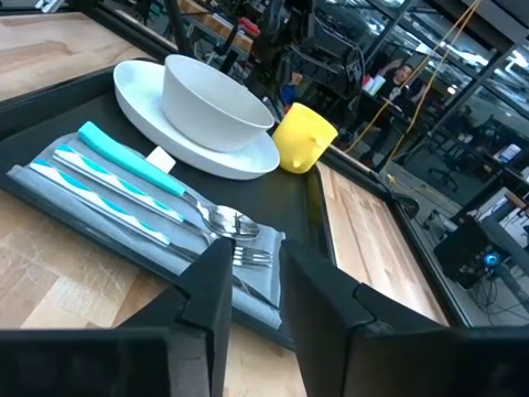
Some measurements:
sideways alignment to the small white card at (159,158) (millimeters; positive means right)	-84
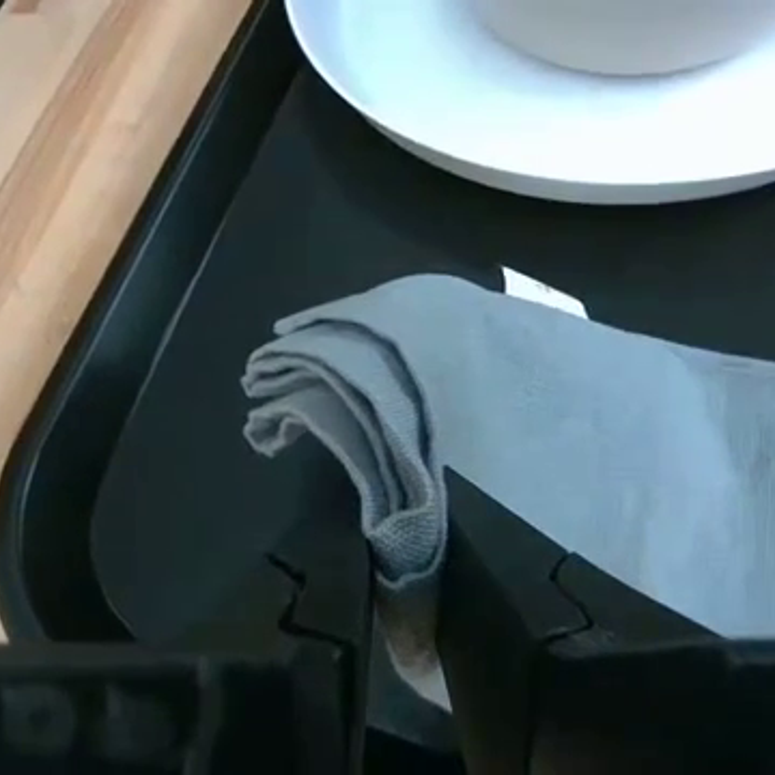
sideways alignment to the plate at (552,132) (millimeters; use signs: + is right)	63
